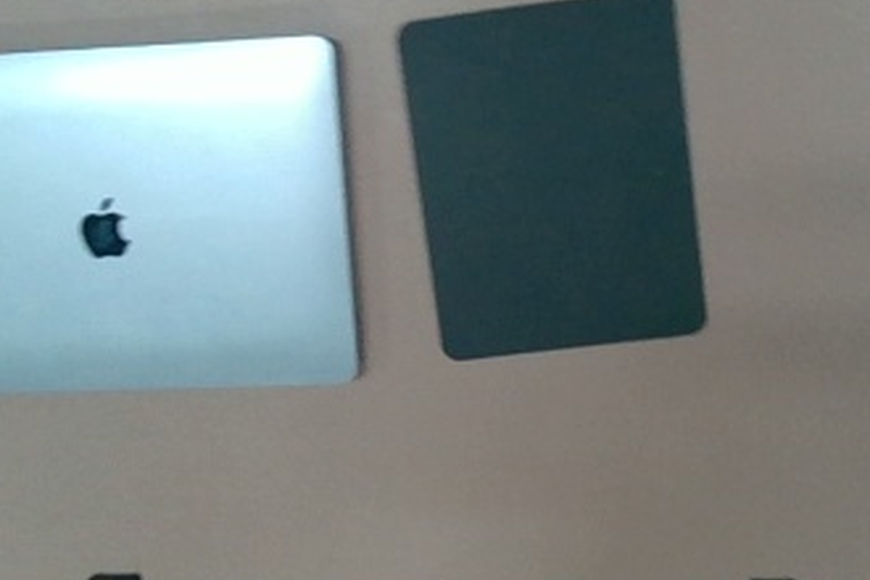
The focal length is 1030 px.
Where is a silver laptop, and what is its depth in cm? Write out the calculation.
Location: (93, 220)
Endpoints: (90, 51), (110, 388)
Size in pixels = sqrt((110 - 90)^2 + (388 - 51)^2) = 338 px
Actual size ≈ 21.0 cm
Depth = focal length * actual size / size in pixels = 1030 * 21.0 / 338 = 64.0 cm
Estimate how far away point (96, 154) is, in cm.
61.9
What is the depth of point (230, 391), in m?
0.648
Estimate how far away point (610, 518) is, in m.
0.651
